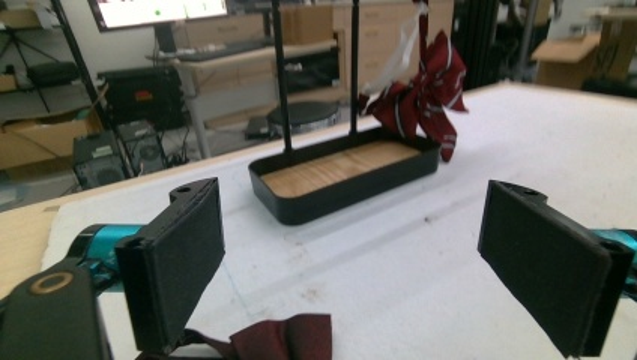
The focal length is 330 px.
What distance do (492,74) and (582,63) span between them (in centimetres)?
117.1

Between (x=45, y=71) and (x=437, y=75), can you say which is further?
(x=45, y=71)

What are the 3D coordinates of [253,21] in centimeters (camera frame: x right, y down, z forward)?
(-45.2, -110.7, 228.0)

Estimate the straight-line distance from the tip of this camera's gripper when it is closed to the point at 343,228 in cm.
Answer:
17.6

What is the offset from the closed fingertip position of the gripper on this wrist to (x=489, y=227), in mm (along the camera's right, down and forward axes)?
(38, 7, -20)

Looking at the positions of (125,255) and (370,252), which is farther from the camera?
(370,252)

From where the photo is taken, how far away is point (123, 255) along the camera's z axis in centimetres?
6.0

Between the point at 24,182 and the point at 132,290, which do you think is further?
the point at 24,182

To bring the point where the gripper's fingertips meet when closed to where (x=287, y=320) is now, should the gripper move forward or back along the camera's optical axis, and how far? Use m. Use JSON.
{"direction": "forward", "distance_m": 0.079}

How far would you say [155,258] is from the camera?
0.062 meters

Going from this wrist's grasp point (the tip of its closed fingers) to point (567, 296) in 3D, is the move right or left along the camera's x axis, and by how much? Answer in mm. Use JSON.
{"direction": "right", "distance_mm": 39}

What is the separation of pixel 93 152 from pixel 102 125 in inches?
48.40

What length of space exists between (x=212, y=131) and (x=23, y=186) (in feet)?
3.879

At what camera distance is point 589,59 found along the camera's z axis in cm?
184.6

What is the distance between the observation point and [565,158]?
380mm

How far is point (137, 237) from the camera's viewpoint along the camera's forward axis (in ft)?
0.207

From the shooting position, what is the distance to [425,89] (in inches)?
14.44

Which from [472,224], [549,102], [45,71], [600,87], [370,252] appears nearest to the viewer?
[370,252]

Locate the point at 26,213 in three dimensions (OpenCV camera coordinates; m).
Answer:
(-0.333, 0.040, 0.369)

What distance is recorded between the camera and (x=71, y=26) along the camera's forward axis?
7.529ft

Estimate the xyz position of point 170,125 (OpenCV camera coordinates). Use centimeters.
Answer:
(-113.6, -41.5, 250.9)

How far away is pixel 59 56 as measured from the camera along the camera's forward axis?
7.824 ft

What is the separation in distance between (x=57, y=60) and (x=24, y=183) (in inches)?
40.25

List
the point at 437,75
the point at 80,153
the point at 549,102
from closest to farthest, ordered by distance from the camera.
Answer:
the point at 437,75 → the point at 549,102 → the point at 80,153

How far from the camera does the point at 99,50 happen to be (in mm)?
2410

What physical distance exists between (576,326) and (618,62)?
2.624 m

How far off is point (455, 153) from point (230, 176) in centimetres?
27.9
